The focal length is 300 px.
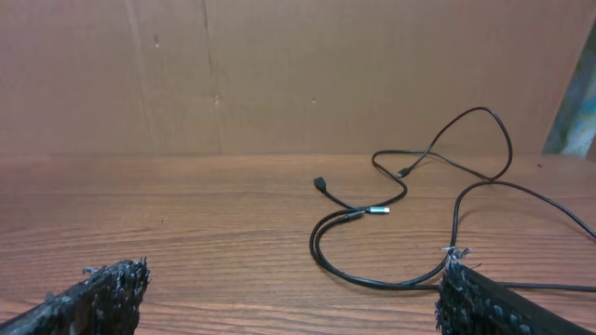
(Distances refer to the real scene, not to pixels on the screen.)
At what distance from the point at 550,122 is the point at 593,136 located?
0.304 ft

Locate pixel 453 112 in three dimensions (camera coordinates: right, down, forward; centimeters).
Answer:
(30.6, -10.5, 58.2)

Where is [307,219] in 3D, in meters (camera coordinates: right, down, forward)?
(0.018, 0.075, 0.426)

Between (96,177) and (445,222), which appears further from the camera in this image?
(96,177)

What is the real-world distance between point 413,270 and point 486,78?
41.7 centimetres

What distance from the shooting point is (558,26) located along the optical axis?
51.1 centimetres

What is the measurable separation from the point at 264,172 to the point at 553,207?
455mm

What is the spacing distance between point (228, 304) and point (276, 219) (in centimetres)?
14.9

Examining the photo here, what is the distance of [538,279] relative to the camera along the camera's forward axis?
31.7 cm

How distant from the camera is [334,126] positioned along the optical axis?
605 millimetres

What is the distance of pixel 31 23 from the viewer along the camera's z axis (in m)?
0.550

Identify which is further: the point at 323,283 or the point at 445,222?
the point at 445,222

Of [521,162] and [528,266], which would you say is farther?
[521,162]

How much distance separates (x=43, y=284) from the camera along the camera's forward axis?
12.90 inches

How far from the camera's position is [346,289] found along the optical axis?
1.027 ft

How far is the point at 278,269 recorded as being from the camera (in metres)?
0.341

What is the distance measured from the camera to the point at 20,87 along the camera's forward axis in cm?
60.0

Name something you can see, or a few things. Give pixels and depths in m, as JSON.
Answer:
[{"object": "plain brown wall", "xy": [278, 75], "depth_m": 0.570}]
